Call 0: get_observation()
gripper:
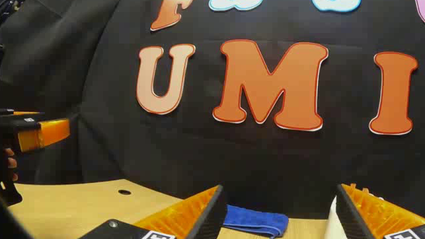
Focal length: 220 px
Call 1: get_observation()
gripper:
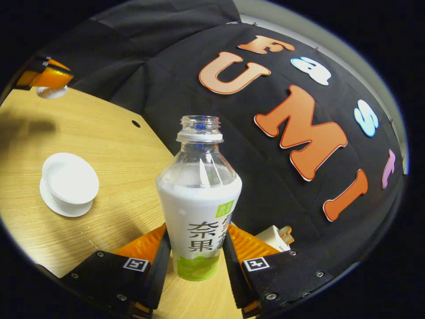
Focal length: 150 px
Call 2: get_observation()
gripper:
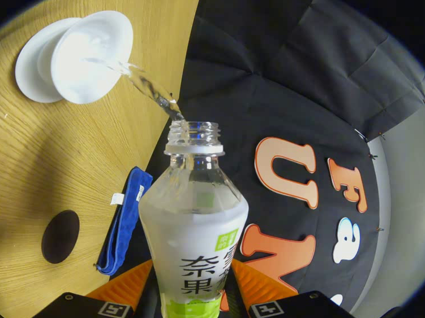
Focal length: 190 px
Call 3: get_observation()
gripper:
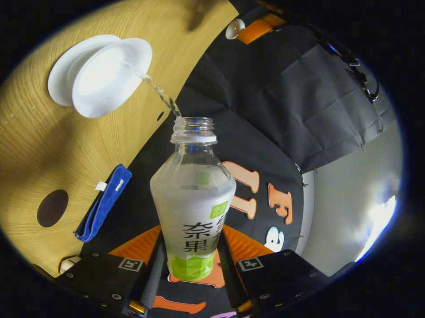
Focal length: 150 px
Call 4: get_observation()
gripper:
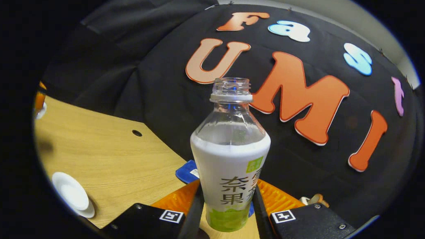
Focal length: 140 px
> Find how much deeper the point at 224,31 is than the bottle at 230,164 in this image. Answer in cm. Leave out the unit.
55.2
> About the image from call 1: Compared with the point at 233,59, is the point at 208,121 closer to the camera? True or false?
true
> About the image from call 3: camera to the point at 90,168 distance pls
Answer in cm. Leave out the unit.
22.3
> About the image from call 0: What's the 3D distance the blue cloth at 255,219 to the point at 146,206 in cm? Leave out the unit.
39.3
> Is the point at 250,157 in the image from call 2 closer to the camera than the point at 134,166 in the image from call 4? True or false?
false
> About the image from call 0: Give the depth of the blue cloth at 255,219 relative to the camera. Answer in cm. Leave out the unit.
58.7
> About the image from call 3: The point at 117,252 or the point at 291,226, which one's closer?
point at 117,252
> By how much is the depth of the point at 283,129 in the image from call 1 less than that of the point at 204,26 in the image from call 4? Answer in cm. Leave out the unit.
17.1
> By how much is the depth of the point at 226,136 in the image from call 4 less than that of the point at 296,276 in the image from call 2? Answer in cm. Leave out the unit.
40.0
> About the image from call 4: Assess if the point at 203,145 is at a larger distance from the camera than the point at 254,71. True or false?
false
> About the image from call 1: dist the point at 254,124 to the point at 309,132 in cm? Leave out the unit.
24.4
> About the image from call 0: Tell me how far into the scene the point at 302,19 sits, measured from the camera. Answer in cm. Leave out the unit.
62.0
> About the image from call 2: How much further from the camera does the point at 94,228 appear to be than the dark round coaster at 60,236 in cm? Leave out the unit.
11.4
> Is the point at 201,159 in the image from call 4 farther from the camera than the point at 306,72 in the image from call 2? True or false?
false
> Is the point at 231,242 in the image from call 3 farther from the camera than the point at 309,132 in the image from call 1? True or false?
false
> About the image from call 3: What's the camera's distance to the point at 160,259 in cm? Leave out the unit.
7.9
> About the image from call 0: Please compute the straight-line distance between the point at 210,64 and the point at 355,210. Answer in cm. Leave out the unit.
73.3
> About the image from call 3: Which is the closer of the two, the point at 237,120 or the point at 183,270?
point at 183,270
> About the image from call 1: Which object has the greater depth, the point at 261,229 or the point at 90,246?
point at 261,229
